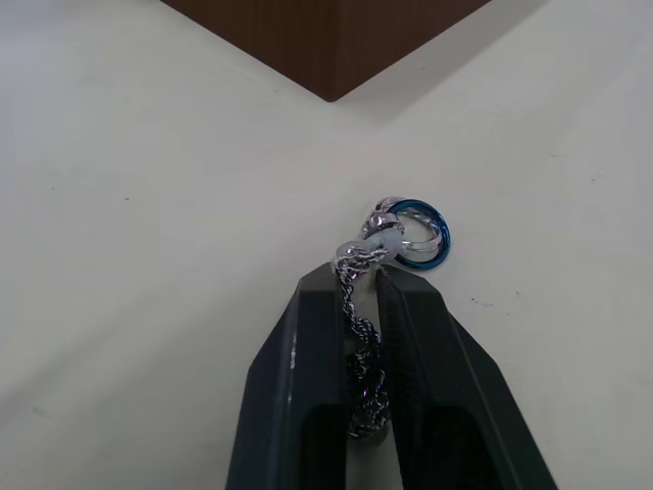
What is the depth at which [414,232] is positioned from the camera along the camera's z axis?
105 millimetres

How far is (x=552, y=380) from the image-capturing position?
0.085 m

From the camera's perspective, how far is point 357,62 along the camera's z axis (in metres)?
0.136

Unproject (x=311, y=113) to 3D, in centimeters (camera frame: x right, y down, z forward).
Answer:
(-0.4, -4.3, 13.1)

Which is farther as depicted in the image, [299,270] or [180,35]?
[180,35]

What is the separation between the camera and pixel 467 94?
14.3 centimetres

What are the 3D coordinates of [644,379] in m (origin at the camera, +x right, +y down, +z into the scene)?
(0.071, 0.030, 0.087)

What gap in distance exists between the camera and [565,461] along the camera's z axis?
0.076 meters

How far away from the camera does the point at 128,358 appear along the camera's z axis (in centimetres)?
8.4

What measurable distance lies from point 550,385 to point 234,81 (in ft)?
0.429

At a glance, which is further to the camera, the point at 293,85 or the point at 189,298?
the point at 293,85

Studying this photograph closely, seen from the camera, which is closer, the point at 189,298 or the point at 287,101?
the point at 189,298

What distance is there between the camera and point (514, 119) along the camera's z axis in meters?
0.135

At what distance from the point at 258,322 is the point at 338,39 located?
3.60 inches

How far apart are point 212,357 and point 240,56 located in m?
0.114

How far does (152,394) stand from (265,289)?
3.2 centimetres

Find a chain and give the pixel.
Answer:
[366,337]

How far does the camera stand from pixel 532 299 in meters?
0.096
